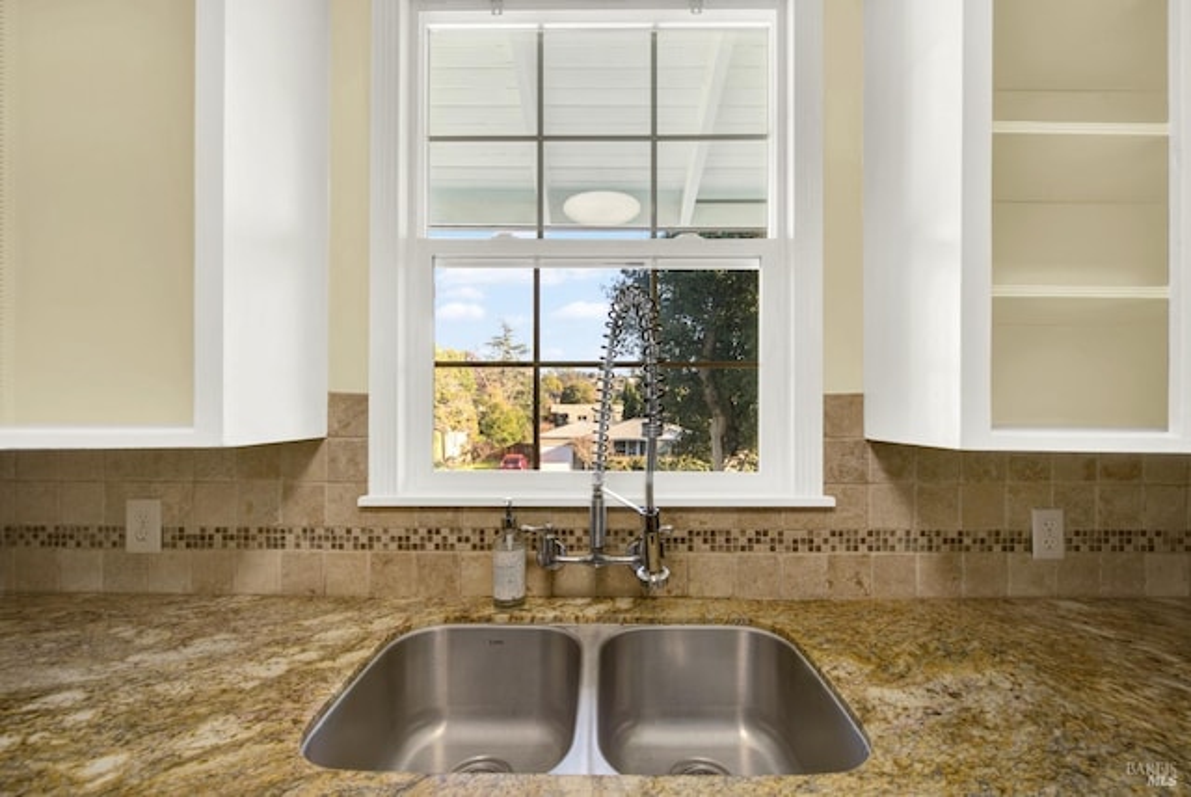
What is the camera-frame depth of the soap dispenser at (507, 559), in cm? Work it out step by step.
Edges: (509, 500), (509, 606)
Physical size across the line of sight ≈ 23.8 cm
Apparent size = 606 − 500 = 106 px
Focal length ≈ 600 px
Distance = focal length × physical size / apparent size = 600 × 23.8 / 106 = 134.7 cm
